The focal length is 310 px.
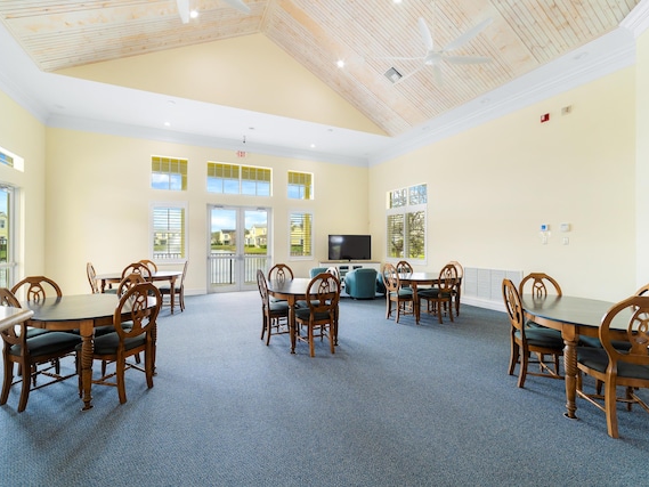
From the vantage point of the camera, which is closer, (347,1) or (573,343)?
(573,343)

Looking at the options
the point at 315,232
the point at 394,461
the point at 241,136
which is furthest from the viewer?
the point at 315,232

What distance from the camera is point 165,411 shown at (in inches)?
96.8

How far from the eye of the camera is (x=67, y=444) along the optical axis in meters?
2.02

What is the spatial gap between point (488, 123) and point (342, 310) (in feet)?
15.9

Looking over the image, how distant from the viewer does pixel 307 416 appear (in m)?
2.42

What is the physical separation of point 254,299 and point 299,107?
4555mm

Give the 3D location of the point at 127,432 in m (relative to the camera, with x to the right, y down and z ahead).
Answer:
(-1.43, 1.37, 2.16)

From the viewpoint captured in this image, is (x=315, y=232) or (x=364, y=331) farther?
(x=315, y=232)

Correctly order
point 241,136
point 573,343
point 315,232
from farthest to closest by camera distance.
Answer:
point 315,232 > point 241,136 > point 573,343

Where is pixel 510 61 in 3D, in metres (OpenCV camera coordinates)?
(2.99, -2.95, 5.08)

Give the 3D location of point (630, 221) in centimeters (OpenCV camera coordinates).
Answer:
(430, -31, 450)

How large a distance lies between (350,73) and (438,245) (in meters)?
4.42

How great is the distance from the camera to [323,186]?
9379 millimetres

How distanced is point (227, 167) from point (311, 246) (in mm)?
3291

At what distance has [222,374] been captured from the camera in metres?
3.17

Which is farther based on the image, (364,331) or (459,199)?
(459,199)

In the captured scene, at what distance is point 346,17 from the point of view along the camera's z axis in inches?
217

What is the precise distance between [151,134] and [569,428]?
8767mm

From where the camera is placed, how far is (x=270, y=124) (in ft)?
23.4

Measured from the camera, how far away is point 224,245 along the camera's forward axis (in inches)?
324

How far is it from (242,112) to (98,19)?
8.65ft

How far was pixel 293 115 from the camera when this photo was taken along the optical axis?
683 cm
